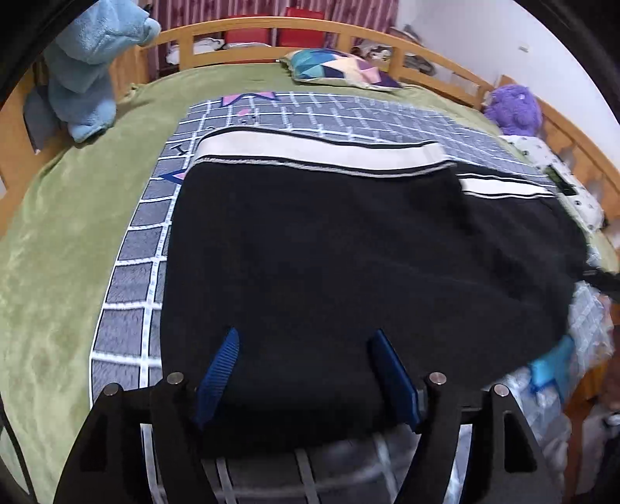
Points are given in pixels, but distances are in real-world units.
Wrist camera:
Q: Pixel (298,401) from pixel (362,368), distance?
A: Pixel (298,401) and pixel (362,368) sit about 36 millimetres from each other.
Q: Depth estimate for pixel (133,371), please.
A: Measured from the camera, pixel (133,371) is 104 millimetres away.
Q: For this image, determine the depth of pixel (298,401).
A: The distance from the camera to pixel (298,401) is 98 millimetres.
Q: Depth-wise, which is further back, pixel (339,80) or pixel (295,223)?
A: Checking pixel (339,80) against pixel (295,223), the farther from the camera turns out to be pixel (339,80).
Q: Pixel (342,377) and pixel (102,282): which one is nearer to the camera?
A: Of pixel (342,377) and pixel (102,282), the camera is closer to pixel (342,377).
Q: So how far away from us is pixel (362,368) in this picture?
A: Measured from the camera, pixel (362,368) is 110 millimetres away.
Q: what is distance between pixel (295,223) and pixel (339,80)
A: The segment joining pixel (295,223) and pixel (339,80) has a length of 654 millimetres.
